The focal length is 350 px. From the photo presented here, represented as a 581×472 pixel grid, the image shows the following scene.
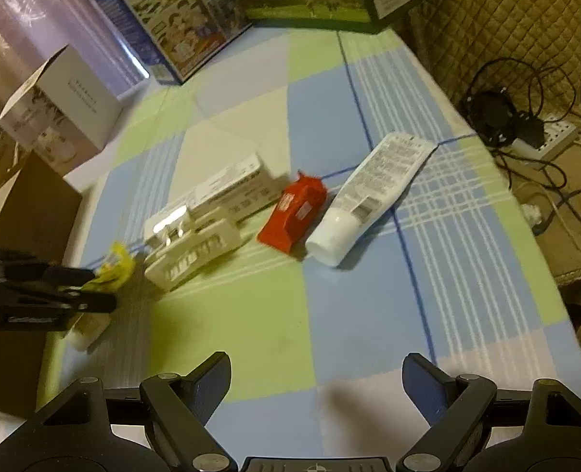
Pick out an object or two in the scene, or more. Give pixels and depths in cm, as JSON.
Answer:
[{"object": "red packet", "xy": [295, 216], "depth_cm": 27.1}, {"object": "yellow packet", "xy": [114, 267], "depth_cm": 30.0}, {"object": "power strip", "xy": [552, 134], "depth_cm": 55.9}, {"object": "white box", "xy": [61, 108], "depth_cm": 46.5}]

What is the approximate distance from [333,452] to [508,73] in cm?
75.0

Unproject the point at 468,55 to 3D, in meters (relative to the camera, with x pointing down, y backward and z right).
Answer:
(-0.359, -0.569, 0.330)

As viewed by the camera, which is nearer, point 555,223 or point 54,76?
point 54,76

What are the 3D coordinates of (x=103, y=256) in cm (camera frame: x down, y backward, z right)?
(2.0, -39.0, -22.5)

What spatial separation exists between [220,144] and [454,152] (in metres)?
0.256

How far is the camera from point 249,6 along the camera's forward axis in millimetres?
534

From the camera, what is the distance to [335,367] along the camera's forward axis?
0.218 metres

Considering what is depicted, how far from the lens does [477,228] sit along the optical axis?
0.230 m

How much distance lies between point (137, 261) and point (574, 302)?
69.9 cm

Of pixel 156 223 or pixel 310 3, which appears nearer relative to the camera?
pixel 156 223

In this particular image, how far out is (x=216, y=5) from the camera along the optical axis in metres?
0.521

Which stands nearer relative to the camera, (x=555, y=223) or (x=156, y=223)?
(x=156, y=223)

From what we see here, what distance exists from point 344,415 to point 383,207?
148 millimetres

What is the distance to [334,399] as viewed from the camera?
0.675ft

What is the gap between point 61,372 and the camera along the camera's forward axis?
32.2cm

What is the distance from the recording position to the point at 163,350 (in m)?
0.281

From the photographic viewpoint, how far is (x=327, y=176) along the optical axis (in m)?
0.312
